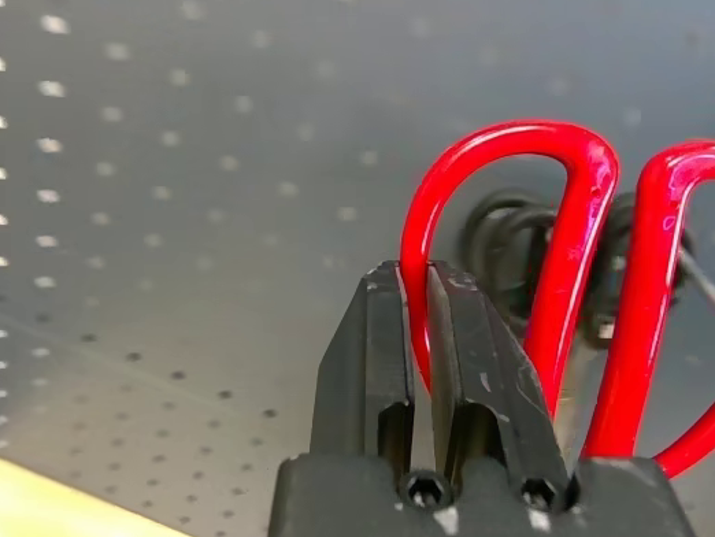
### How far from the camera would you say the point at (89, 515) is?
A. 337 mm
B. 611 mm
A

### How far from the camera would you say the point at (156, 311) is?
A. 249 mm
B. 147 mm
A

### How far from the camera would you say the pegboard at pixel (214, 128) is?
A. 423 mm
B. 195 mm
B

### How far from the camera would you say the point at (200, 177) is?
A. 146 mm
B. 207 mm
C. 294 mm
B

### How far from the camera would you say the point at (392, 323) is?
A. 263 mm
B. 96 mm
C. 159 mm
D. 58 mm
B

